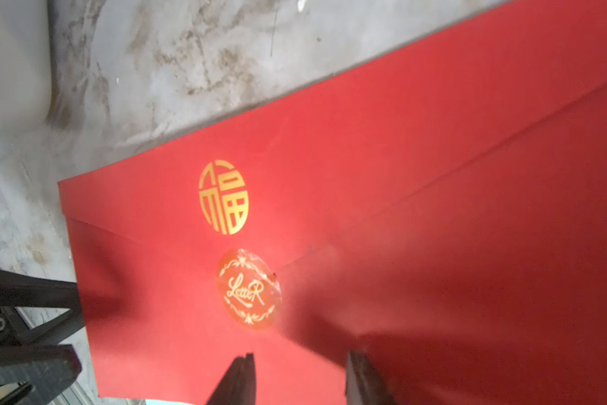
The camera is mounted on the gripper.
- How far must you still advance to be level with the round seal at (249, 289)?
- 1.0 inches
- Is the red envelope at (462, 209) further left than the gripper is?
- Nope
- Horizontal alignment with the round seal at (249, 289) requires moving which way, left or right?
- Left
